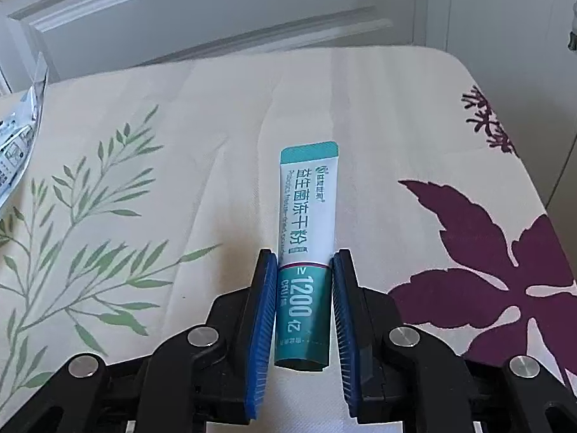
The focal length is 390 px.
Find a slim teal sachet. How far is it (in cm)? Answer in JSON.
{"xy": [305, 166], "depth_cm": 15.0}
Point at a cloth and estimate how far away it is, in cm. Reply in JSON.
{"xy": [154, 170], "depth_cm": 22.9}
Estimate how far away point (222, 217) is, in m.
0.196
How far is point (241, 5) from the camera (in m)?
0.602
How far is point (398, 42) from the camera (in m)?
0.768
